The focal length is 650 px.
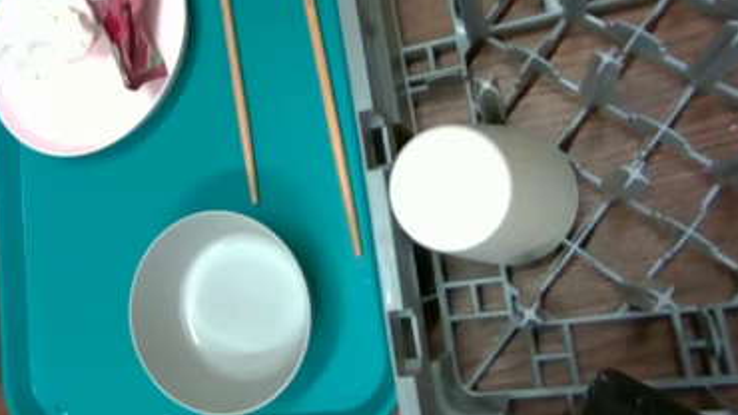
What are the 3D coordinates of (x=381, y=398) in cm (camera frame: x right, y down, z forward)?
(0.6, 11.2, 39.4)

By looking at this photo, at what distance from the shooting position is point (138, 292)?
40.3 cm

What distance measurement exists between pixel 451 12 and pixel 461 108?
0.06 meters

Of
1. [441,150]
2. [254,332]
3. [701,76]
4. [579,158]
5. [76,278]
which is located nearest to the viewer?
[441,150]

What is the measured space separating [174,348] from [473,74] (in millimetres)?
252

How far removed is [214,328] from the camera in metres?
0.42

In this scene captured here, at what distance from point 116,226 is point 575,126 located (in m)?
0.31

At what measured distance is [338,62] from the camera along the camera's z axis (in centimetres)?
41.8

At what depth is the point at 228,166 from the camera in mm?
434

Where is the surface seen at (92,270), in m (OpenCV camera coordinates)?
(-0.203, 0.047, 0.456)

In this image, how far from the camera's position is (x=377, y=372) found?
40.2 centimetres

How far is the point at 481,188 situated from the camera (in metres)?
0.29

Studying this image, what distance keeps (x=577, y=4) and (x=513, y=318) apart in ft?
0.56

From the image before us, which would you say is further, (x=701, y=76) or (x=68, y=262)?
(x=68, y=262)

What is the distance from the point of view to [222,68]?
441mm

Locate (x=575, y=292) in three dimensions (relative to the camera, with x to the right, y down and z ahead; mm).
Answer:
(110, 45, 375)

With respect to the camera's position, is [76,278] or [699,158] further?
[76,278]

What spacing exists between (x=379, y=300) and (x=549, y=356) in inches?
3.87

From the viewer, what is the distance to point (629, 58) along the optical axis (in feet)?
1.24

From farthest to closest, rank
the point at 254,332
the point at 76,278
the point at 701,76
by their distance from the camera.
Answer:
the point at 76,278
the point at 254,332
the point at 701,76

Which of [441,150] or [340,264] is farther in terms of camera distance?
[340,264]

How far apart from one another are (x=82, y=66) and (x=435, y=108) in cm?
27.0

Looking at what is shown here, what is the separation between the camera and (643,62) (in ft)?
1.23
